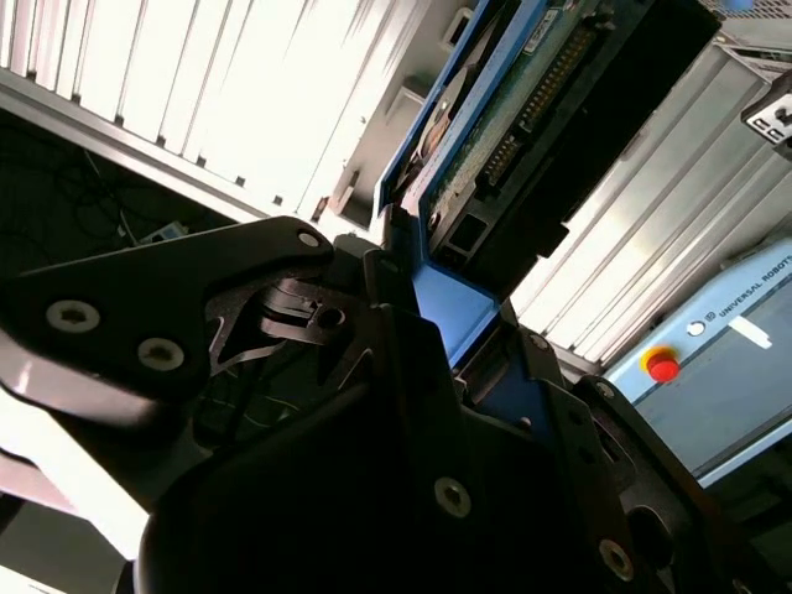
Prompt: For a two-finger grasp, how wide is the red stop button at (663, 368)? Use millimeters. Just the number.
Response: 29

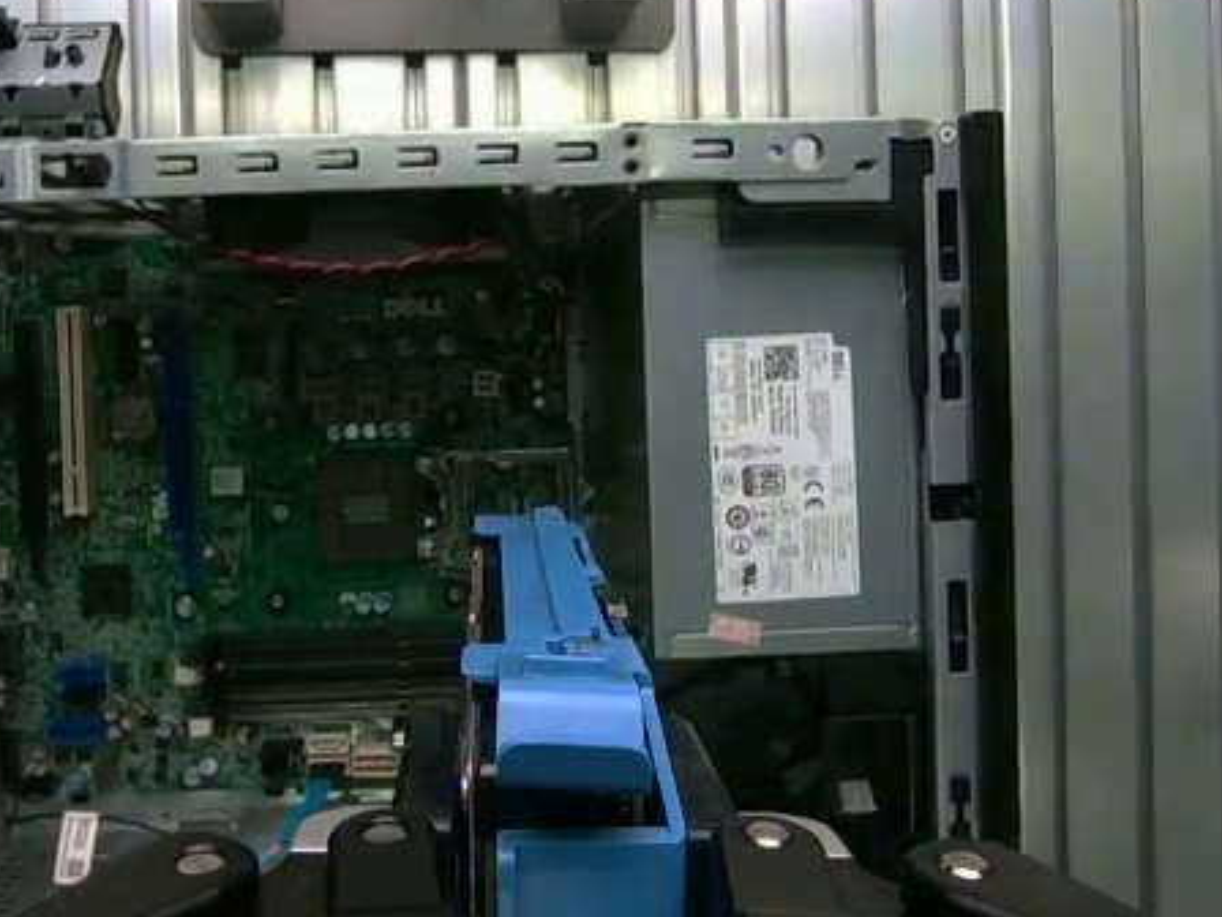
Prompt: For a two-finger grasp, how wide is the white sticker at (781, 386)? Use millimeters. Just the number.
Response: 42

